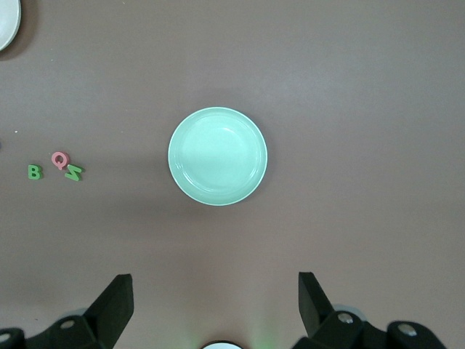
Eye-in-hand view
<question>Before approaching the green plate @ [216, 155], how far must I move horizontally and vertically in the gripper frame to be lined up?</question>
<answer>0.021 meters left; 0.051 meters up.</answer>
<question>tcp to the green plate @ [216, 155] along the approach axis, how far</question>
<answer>~0.425 meters.</answer>
